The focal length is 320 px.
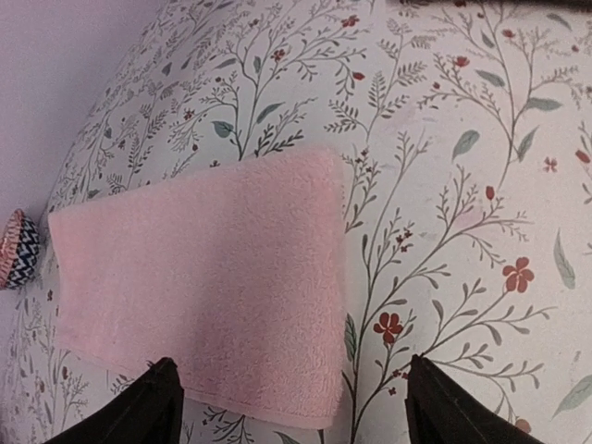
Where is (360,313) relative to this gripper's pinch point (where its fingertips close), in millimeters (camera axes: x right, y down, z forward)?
(35, -1, 67)

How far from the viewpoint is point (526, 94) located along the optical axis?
0.158 m

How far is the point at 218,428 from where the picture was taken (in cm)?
16.5

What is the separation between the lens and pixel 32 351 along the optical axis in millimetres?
292

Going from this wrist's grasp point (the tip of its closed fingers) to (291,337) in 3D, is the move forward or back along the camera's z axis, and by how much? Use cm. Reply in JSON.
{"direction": "forward", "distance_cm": 7.5}

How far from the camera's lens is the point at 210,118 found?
0.276 m

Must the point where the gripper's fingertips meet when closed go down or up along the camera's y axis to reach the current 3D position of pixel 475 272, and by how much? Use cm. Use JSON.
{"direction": "up", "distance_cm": 2.4}

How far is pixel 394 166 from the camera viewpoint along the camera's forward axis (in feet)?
0.601

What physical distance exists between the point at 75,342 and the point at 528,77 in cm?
45.2

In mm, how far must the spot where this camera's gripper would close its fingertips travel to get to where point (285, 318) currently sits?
79

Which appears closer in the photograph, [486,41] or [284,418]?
[284,418]

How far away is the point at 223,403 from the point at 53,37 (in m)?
0.571

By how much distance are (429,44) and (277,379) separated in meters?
0.258

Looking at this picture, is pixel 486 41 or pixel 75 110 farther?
pixel 75 110

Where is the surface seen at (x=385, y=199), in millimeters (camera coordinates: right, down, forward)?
(53, -11, 178)

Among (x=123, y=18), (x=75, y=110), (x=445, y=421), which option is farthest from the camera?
(x=123, y=18)

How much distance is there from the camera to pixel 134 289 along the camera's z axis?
0.222 metres

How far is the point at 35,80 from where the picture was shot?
35.1 centimetres

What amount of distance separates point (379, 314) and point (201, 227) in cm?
12.7

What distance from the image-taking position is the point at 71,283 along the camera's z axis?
0.853 ft

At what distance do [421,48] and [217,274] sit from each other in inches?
8.76

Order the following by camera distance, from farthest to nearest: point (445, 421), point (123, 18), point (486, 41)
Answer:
point (123, 18)
point (486, 41)
point (445, 421)

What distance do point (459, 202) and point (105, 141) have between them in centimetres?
41.2

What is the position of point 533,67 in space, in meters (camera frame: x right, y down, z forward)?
(0.170, -0.106, 0.162)

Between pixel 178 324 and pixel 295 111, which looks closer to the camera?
pixel 178 324

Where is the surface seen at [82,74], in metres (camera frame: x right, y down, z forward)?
(-0.363, -0.247, 0.422)

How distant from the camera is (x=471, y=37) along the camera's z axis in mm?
191
